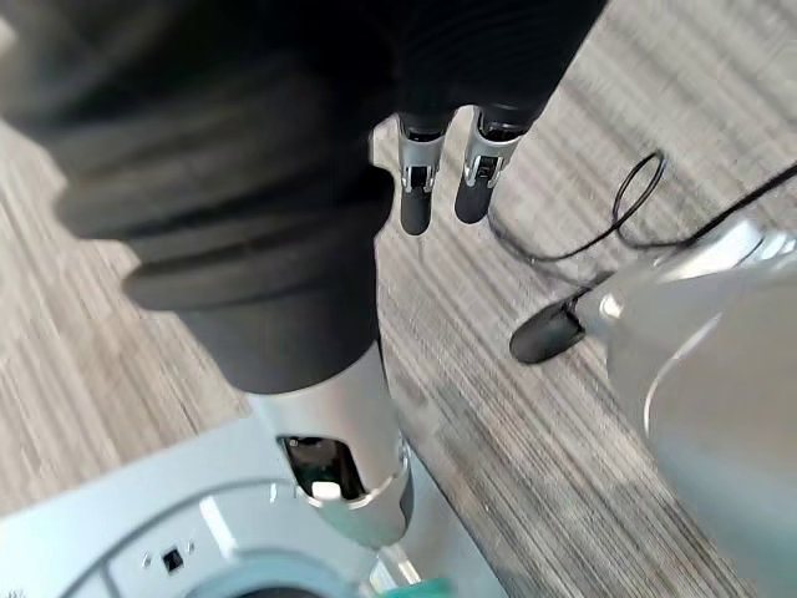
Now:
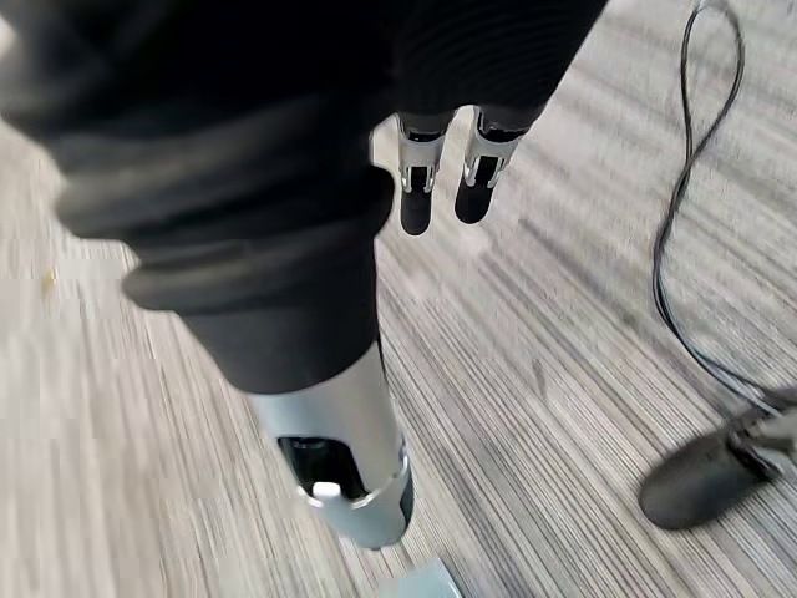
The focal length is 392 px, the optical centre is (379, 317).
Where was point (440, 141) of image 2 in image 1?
on the gripper
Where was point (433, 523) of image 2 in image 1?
hidden
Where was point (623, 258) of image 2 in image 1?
hidden
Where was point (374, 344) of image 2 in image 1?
on the gripper
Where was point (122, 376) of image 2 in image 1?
[81, 276]
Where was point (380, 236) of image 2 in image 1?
hidden
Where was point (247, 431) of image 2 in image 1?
hidden
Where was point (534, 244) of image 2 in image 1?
hidden
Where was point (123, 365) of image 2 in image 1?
[80, 266]
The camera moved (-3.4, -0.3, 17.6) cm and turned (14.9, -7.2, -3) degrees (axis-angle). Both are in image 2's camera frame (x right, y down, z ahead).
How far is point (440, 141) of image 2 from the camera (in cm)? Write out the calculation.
Match in image 1: it moves with the camera, so can't triangulate
Depth by eye ≈ 13.7 cm
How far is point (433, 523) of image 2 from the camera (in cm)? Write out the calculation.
Match in image 1: hidden, so can't triangulate
Depth by eye ≈ 49.1 cm
